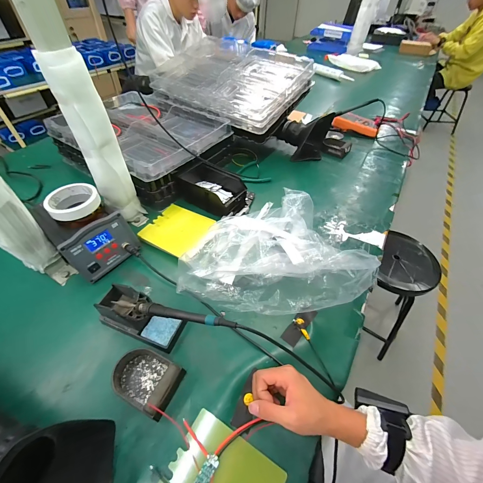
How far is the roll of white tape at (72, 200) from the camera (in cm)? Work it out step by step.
Endpoints: (46, 210), (98, 193)
Real size: about 11.2 cm
Size in pixels = sqrt((98 - 46)^2 + (210 - 193)^2) = 55 px
Focal length: about 250 px
Depth = focal length * real size / size in pixels = 250 * 11.2 / 55 = 50.9 cm
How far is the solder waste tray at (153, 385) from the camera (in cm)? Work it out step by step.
Endpoints: (117, 364), (172, 397)
Real size: about 10.4 cm
Size in pixels = sqrt((172 - 117)^2 + (397 - 364)^2) = 64 px
Depth = focal length * real size / size in pixels = 250 * 10.4 / 64 = 40.6 cm
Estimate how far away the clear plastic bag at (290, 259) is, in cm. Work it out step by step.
Endpoints: (178, 262), (379, 262)
Real size: about 42.1 cm
Size in pixels = 379 - 178 = 201 px
Depth = focal length * real size / size in pixels = 250 * 42.1 / 201 = 52.4 cm
